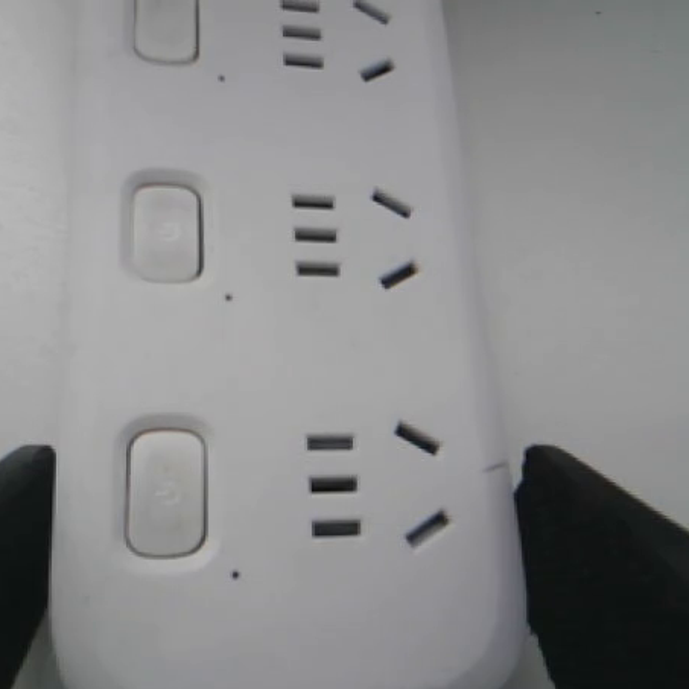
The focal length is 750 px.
the end switch at (166, 490) L/R: left
gripper-frame vertical shift to the strip at (288, 350): 28 mm up
tool tip to the strip at (288, 350) along axis: 7 mm
the strip at (288, 350) left/right from fingers: 1 mm to the left
